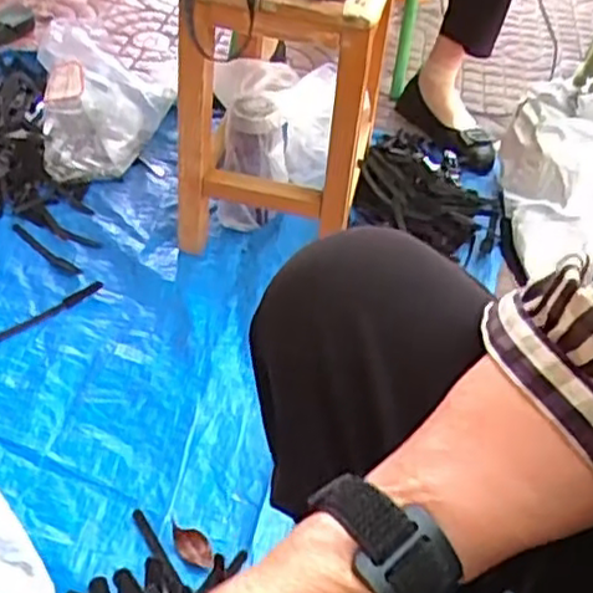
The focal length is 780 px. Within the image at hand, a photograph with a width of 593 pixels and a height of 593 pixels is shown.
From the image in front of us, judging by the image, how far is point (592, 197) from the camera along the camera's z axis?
1.033 m

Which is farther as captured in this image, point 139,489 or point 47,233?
point 47,233

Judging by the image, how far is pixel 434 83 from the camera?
3.926 ft

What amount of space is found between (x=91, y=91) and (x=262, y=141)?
331mm

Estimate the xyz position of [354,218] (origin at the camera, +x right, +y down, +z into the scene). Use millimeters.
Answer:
(82, -111, 1107)

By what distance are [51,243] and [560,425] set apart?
0.845 m

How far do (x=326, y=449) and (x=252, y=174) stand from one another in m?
0.613

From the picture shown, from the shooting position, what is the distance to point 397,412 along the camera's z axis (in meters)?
0.404

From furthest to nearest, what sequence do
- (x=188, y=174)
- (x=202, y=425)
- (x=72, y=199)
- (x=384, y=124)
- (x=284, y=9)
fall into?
(x=384, y=124), (x=72, y=199), (x=188, y=174), (x=202, y=425), (x=284, y=9)

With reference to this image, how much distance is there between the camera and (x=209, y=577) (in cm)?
72.5

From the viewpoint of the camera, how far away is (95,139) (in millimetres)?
1130

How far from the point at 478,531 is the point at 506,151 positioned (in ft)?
3.132

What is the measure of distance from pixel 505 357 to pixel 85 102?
3.136 feet

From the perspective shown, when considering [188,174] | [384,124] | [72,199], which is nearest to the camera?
[188,174]

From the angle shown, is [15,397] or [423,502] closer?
[423,502]

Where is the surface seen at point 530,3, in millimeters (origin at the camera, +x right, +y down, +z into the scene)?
(434, -545, 1454)

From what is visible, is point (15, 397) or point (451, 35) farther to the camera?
point (451, 35)

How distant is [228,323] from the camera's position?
96.2cm

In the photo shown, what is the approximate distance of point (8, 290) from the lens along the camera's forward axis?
96.8 centimetres

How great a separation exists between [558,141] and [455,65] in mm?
227

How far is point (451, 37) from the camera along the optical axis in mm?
1174

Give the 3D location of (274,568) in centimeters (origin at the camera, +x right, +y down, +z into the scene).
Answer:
(-0.8, 9.6, 28.3)

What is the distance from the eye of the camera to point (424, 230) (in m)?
1.065
